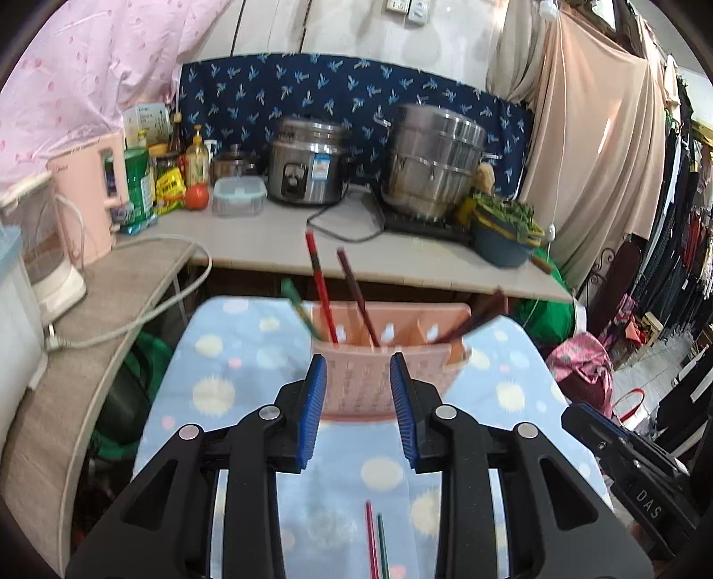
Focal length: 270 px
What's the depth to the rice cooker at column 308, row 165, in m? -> 0.69 m
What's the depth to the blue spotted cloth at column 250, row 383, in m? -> 0.34 m
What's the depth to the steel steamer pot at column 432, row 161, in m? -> 0.64 m
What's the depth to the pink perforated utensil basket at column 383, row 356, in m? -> 0.25 m
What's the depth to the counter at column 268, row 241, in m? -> 0.59 m
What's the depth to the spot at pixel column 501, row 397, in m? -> 0.38 m
